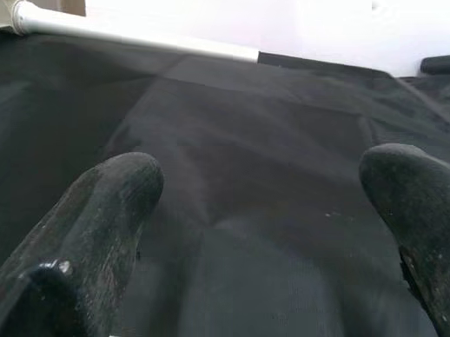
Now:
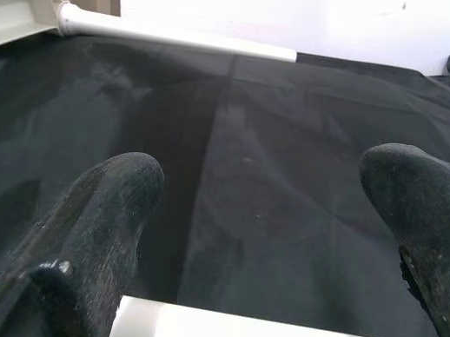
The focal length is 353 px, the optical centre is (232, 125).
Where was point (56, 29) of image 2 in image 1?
[11, 26]
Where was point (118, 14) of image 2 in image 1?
[83, 13]
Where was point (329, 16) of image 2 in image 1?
[298, 16]
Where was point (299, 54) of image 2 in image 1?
[261, 54]
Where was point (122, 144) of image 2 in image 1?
[37, 143]
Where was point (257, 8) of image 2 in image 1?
[225, 7]
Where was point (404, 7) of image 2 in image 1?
[374, 7]
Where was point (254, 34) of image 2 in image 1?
[222, 33]
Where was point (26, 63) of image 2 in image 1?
out of view
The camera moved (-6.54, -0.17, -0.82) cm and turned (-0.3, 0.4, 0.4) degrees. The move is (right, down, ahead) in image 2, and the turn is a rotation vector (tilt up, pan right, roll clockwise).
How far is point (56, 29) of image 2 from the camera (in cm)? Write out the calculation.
Match in image 1: (11, 26)
Lens distortion: small
With the camera's turn undone = (11, 26) rotated by (0.3, -0.4, -0.4) degrees = (7, 25)
Shift in x = 7 - 56 = -49 px
Pixels from centre = 7 - 232 = -225 px
Depth = (focal length * move right - pixels from centre * move ahead) / shift = (353 * (-6.54) - (-225) * (-0.82)) / (-49) = (-2308.62 - 184.5) / (-49) = -2493.12 / (-49) = 50.9 cm
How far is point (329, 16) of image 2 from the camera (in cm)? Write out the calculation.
Match in image 1: (298, 16)
Lens distortion: small
With the camera's turn undone = (298, 16) rotated by (0.3, -0.4, -0.4) degrees = (295, 14)
Shift in x = 295 - 329 = -34 px
Pixels from centre = 295 - 232 = 63 px
Depth = (focal length * move right - pixels from centre * move ahead) / shift = (353 * (-6.54) - 63 * (-0.82)) / (-34) = (-2308.62 - (-51.66)) / (-34) = -2256.96 / (-34) = 66.4 cm
